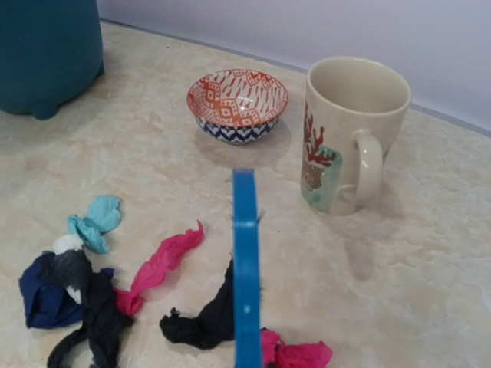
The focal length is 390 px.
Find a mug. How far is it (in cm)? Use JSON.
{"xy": [357, 97], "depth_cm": 37.2}
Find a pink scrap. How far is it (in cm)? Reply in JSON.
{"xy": [166, 260], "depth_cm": 33.3}
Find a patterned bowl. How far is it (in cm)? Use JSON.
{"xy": [238, 105], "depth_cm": 50.2}
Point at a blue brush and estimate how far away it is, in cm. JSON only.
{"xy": [248, 354], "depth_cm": 11.2}
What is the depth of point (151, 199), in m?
0.414
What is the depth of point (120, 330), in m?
0.299
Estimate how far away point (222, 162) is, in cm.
45.2
